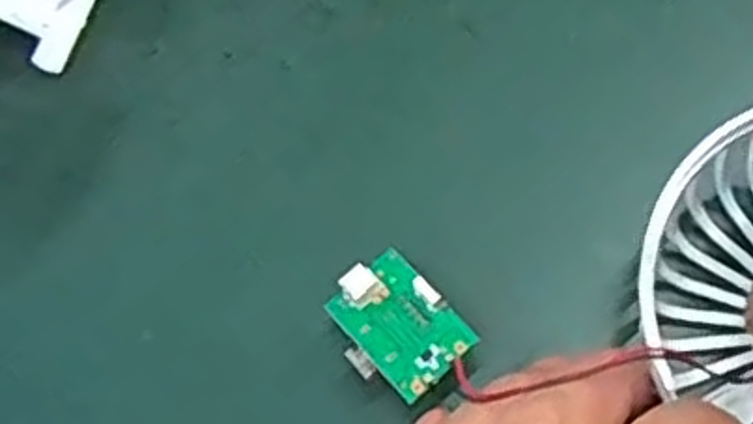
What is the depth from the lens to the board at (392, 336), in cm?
22.8
